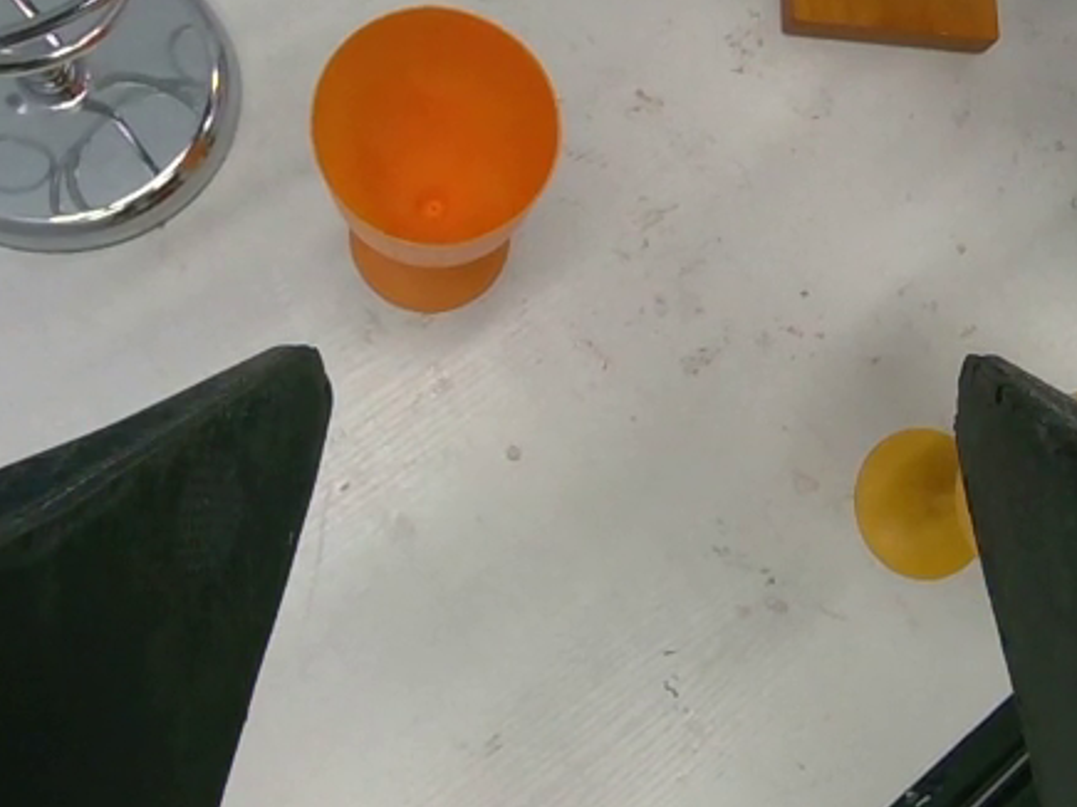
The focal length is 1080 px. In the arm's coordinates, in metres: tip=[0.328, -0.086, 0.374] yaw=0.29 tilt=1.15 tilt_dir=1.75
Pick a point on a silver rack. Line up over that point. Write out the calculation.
Silver rack: pixel (58, 102)
Going straight down, the gripper lands at: (479, 474)
Gap right in the image ≈ -0.194 m
Gap up in the image ≈ 0.156 m
Image right, in the arm's axes = (cos(yaw), sin(yaw)) = (cos(0.29), sin(0.29)) = (0.958, 0.286)
Image up, in the arm's axes = (-sin(yaw), cos(yaw)) = (-0.286, 0.958)
Move = gap right * image right + gap up * image up = -0.194 * (0.958, 0.286) + 0.156 * (-0.286, 0.958) = (-0.230, 0.094) m
New position = tip + move = (0.328, -0.086) + (-0.230, 0.094) = (0.098, 0.008) m
Length of the move = sqrt((-0.230)^2 + 0.094^2) = 0.248 m
Lined up already (within 0.02 m)? 0.248 >= 0.02, so no
